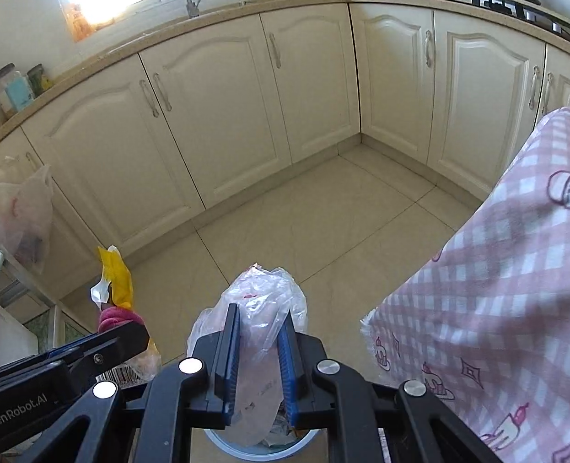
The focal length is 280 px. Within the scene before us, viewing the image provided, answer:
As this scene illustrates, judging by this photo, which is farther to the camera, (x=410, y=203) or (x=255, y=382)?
(x=410, y=203)

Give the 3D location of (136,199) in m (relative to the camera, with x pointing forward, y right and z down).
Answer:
(0.906, -0.526, -0.120)

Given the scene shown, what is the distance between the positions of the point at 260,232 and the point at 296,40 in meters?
0.756

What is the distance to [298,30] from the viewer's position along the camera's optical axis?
85.9 cm

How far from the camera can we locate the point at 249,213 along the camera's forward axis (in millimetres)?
1168

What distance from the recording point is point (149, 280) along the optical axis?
1.002m

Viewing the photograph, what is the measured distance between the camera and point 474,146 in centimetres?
82.4

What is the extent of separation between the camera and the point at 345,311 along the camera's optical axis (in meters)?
0.812

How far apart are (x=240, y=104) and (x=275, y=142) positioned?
233mm

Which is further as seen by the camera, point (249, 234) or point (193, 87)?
point (249, 234)

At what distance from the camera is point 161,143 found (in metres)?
0.846

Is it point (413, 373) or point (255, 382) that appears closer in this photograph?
point (255, 382)

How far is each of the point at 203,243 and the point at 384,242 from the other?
27.06 inches

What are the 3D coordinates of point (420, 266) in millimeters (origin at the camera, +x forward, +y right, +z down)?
(867, 458, 112)

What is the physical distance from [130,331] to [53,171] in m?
0.870

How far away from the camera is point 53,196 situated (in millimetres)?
698

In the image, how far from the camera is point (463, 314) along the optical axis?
175 mm
